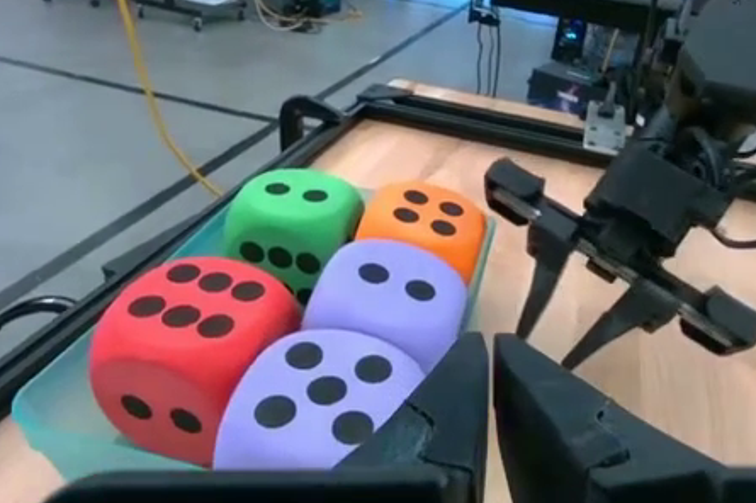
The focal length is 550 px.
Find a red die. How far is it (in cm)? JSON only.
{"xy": [197, 316], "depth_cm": 25.5}
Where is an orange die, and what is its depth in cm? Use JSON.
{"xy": [420, 214], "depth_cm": 34.7}
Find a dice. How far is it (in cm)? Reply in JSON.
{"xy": [328, 383], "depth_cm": 23.9}
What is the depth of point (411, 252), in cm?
31.1
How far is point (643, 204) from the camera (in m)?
0.297
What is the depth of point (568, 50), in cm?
361.8
